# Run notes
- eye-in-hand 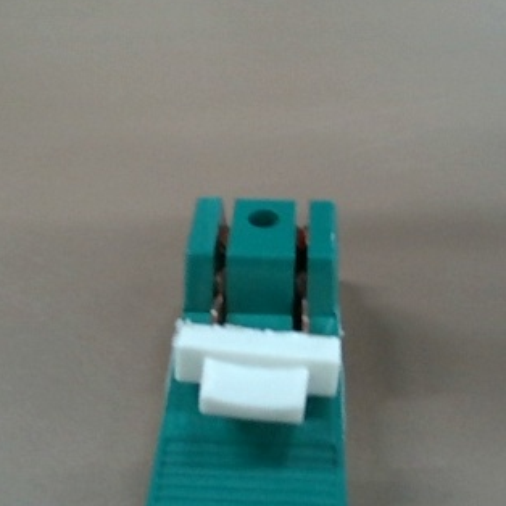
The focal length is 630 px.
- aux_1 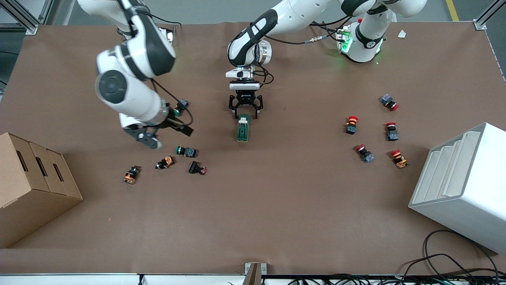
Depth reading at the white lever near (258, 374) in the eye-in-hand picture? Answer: ~13.9 cm
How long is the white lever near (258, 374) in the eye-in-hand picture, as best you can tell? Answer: ~2.3 cm
